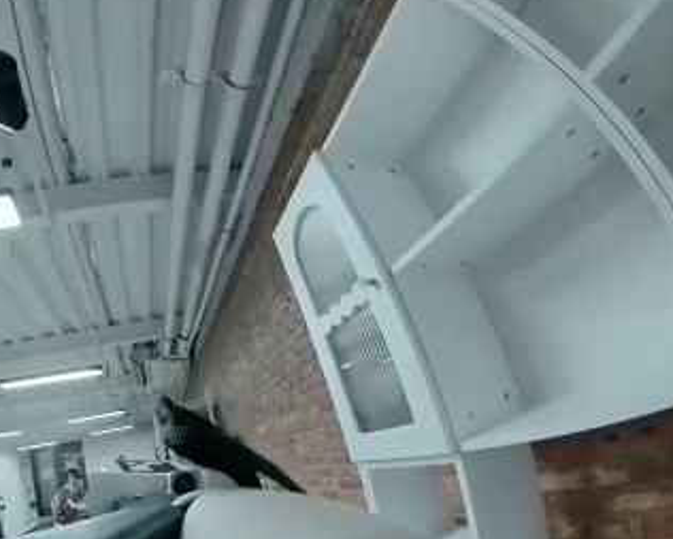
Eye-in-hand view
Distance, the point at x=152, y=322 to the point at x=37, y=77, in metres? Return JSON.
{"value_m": 2.63}
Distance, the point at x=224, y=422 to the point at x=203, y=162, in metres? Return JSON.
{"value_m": 2.41}
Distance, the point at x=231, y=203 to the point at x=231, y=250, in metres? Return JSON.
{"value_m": 0.43}
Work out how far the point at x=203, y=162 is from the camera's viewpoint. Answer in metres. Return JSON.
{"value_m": 1.51}
